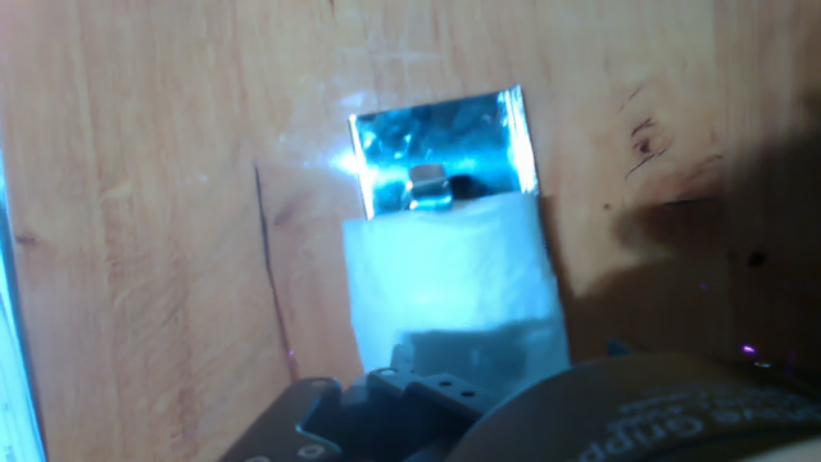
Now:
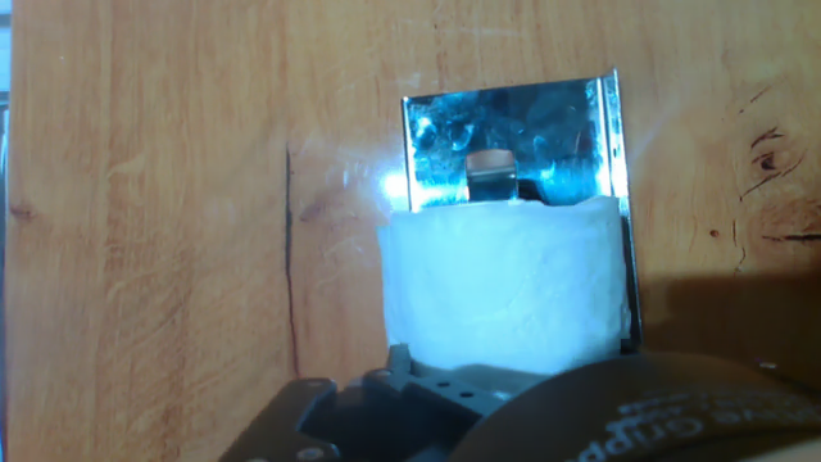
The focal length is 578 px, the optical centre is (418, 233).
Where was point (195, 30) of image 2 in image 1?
[161, 68]
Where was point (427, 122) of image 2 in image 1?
[372, 135]
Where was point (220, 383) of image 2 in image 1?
[222, 365]
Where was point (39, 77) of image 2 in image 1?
[24, 120]
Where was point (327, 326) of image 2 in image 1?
[307, 310]
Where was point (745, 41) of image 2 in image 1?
[621, 50]
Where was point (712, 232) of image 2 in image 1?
[606, 206]
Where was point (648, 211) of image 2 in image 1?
[554, 193]
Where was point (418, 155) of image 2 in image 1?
[369, 163]
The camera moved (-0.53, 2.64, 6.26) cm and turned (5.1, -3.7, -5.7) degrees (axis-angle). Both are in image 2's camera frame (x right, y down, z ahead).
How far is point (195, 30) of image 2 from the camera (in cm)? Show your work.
Same point in image 1: (161, 68)
Lens distortion: small
Without the rotation = (161, 68) rotated by (-5.1, 3.7, 5.7) degrees = (224, 104)
Shift in y = 104 - 30 = 74 px
Pixels from centre = 104 - 233 = -129 px
Depth = (focal length * move down - pixels from centre * move ahead) / shift = (578 * 2.64 - (-129) * 6.26) / 74 = (1525.92 - (-807.54)) / 74 = 2333.46 / 74 = 31.5 cm
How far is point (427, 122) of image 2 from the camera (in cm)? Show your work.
Same point in image 1: (372, 135)
Lens distortion: small
Without the rotation = (372, 135) rotated by (-5.1, 3.7, 5.7) degrees = (417, 185)
Shift in y = 185 - 122 = 63 px
Pixels from centre = 185 - 233 = -48 px
Depth = (focal length * move down - pixels from centre * move ahead) / shift = (578 * 2.64 - (-48) * 6.26) / 63 = (1525.92 - (-300.48)) / 63 = 1826.4 / 63 = 29.0 cm
